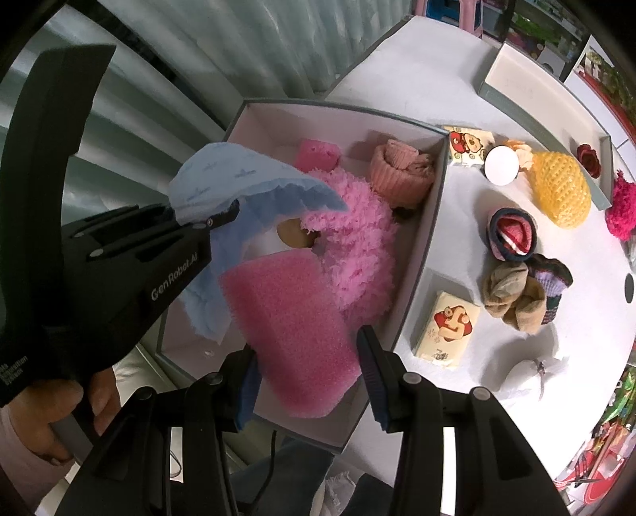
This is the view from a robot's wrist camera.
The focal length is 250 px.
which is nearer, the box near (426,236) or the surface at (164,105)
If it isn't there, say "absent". the box near (426,236)
